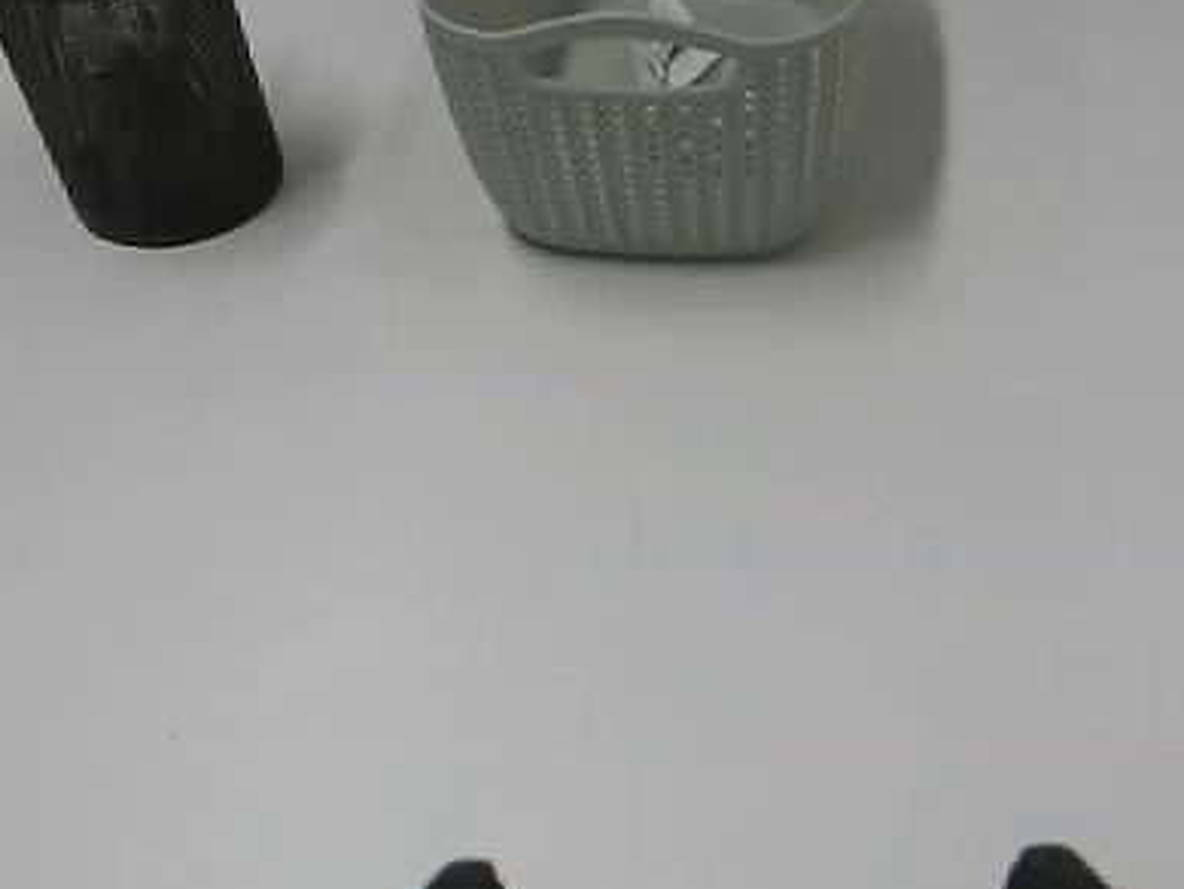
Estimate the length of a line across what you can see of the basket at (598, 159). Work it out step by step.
Physical size ≈ 13.3 cm
Opposite edges: (455, 121), (856, 121)
Apparent size = 856 − 455 = 401 px
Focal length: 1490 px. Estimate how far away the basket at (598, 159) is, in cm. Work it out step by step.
Distance = focal length × physical size ÷ apparent size = 1490 × 13.3 ÷ 401 = 49.4 cm
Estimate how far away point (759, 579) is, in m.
0.437
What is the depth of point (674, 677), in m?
0.415
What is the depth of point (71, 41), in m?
0.488
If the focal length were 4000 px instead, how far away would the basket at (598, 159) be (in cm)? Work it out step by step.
Distance = focal length × physical size ÷ apparent size = 4000 × 13.3 ÷ 401 = 132.7 cm
